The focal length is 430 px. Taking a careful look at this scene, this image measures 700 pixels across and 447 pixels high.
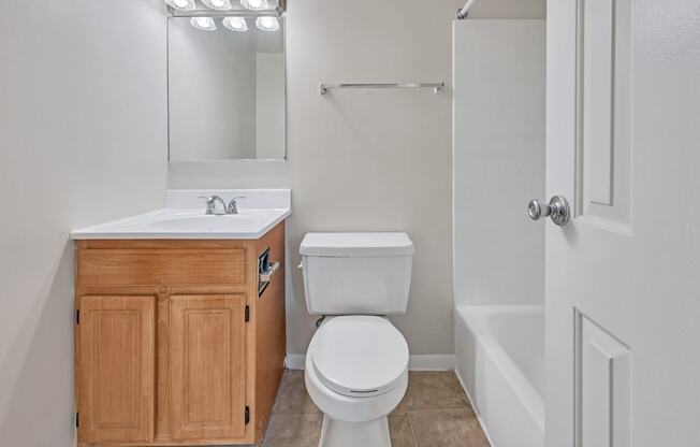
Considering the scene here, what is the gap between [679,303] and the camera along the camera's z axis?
0.48 meters

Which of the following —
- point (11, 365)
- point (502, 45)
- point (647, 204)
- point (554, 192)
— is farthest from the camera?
point (502, 45)

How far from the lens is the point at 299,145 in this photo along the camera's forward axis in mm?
2150

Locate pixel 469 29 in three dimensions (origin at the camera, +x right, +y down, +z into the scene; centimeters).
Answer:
(59, -96, 210)

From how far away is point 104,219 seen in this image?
1605mm

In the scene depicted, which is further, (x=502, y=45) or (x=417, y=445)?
(x=502, y=45)

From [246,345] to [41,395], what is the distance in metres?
0.61

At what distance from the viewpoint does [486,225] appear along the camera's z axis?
215cm

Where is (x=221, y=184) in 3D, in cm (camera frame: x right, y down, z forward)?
(-65, -20, 217)

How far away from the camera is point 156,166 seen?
2025mm

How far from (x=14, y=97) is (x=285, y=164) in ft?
3.77

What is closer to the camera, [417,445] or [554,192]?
[554,192]

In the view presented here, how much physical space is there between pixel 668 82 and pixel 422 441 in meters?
1.52

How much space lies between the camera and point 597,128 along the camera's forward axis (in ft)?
2.19

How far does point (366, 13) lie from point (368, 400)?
179 centimetres

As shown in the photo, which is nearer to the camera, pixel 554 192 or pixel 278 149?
pixel 554 192

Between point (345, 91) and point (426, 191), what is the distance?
65 cm

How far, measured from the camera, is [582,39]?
2.36 ft

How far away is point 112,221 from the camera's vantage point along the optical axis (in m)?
1.66

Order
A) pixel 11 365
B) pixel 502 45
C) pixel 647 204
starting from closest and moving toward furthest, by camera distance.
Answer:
pixel 647 204 → pixel 11 365 → pixel 502 45

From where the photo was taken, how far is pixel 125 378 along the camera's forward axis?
1417 millimetres

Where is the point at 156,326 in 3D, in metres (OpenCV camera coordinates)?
(-0.65, 0.34, 1.42)

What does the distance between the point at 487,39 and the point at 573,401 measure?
1.86 m
